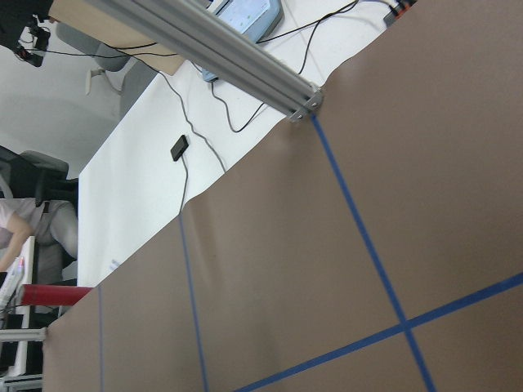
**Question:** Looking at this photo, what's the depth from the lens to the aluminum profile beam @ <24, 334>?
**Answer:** about 122.4cm

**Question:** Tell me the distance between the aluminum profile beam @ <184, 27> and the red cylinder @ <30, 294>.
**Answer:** about 107.5cm

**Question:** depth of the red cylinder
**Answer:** about 117.2cm

